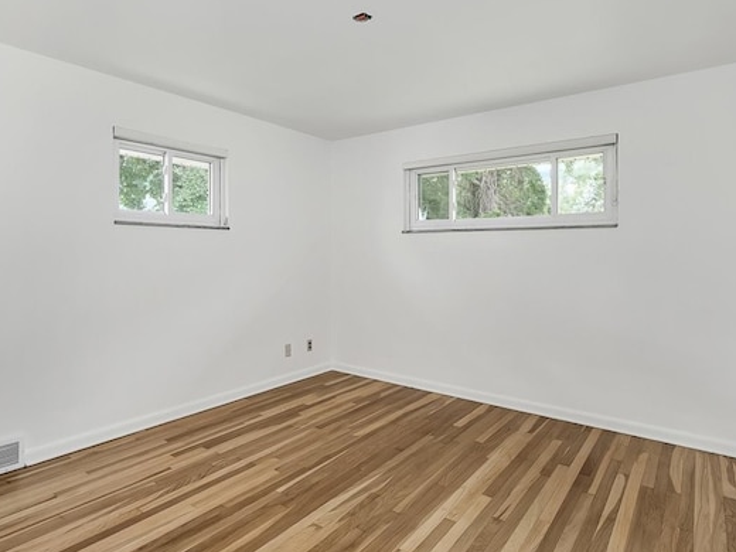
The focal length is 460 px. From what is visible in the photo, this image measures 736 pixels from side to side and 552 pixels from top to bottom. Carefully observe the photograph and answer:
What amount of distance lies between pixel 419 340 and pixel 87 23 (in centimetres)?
336

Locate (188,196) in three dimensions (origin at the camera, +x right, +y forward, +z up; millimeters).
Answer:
(-1425, 3550, 639)

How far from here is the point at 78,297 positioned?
9.23 feet

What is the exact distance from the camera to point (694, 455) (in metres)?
2.97

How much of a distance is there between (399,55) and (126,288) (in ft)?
7.67

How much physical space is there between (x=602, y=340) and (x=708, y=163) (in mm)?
1327

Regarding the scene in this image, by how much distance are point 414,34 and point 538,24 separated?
64 centimetres

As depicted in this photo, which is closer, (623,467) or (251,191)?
(623,467)

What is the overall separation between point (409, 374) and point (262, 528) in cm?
242

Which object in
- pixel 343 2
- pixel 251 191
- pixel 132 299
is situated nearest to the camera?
pixel 343 2

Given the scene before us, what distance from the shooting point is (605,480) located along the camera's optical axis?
2.62 metres

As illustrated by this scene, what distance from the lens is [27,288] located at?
2585 mm

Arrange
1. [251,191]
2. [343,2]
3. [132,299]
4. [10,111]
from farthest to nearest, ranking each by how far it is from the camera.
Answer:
[251,191]
[132,299]
[10,111]
[343,2]

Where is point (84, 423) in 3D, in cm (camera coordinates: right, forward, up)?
(-180, 287, -93)

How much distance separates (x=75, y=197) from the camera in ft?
9.11

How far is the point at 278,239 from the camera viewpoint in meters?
4.20

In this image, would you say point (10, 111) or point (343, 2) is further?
point (10, 111)

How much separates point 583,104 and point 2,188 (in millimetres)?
3824

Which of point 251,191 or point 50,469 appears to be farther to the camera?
point 251,191

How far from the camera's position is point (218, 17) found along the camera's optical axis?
2.20m

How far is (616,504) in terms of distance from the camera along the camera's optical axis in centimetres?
237

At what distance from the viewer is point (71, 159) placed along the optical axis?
2.74m

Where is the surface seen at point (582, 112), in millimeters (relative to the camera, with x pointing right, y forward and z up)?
(1567, 3378, 1205)
